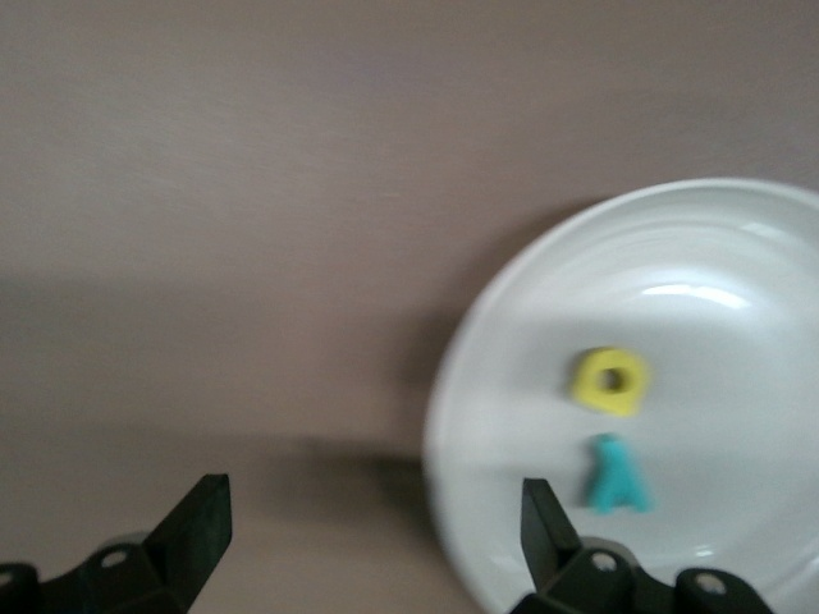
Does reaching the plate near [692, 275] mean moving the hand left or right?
right
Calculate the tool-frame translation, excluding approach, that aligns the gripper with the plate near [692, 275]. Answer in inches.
right: 4.8 in, then up: 2.7 in
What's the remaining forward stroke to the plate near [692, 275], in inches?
around 1.5 in
